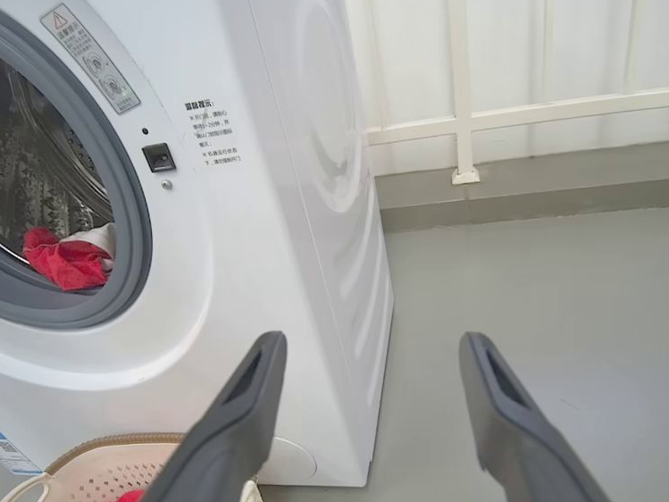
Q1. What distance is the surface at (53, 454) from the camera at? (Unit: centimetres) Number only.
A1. 63.0

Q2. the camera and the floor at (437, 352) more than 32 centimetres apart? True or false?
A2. true

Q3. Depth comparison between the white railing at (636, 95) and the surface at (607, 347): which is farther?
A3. white railing at (636, 95)

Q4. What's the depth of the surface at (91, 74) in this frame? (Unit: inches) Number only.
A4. 14.2

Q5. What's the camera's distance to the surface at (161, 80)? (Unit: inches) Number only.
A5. 13.0

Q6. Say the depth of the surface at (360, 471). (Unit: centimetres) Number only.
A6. 52.9

